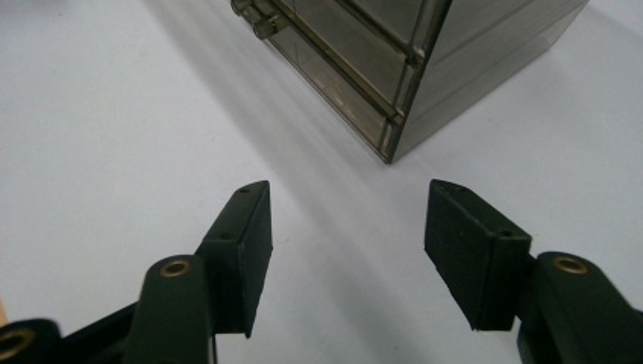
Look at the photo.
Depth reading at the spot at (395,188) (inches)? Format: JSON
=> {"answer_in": 6.6}
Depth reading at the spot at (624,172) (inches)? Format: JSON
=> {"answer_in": 6.6}
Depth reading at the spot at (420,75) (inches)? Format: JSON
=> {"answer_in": 4.6}
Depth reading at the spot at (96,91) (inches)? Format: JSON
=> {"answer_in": 7.7}
